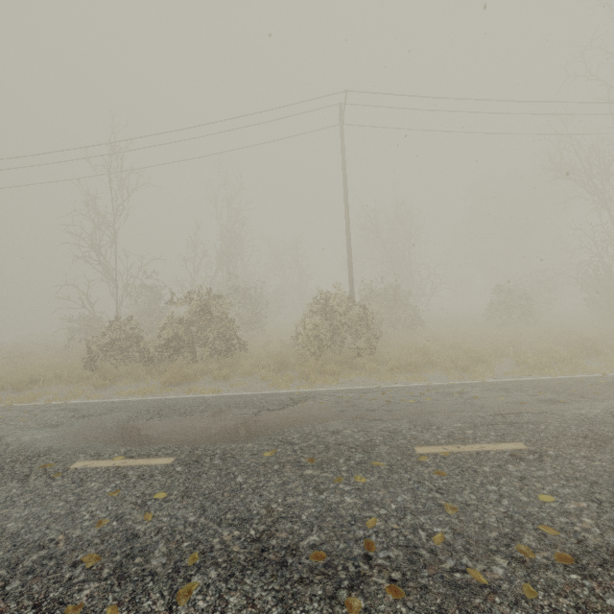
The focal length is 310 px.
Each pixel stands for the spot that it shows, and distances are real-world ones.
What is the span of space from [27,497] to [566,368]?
12080 millimetres

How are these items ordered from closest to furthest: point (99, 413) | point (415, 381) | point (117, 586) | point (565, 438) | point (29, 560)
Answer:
point (117, 586)
point (29, 560)
point (565, 438)
point (99, 413)
point (415, 381)

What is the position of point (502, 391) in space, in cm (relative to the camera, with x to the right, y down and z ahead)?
(428, 186, 673)

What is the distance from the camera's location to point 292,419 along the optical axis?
5773mm

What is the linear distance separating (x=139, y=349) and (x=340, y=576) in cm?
1321

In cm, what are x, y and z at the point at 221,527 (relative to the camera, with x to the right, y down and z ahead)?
(-86, 221, 308)

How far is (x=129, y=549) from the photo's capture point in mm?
2881

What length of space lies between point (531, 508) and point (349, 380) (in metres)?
6.31

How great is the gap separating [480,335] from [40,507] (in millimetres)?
16506

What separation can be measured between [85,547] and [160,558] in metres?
0.83

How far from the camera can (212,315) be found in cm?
1212

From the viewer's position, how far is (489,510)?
10.1 feet

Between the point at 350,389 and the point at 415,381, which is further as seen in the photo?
the point at 415,381

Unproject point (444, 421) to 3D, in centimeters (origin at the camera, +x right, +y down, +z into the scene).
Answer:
(235, 196, 525)

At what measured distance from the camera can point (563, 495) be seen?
10.6ft

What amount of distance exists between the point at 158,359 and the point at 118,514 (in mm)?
10125

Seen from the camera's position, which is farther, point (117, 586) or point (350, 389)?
point (350, 389)

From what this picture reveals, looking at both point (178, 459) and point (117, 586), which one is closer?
point (117, 586)

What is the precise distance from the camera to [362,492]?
3.48m

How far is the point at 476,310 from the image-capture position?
109 feet

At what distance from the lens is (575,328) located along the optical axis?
1570 centimetres

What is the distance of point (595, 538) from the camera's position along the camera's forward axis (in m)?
2.68

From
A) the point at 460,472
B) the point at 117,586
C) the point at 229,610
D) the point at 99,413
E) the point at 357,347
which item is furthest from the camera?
the point at 357,347
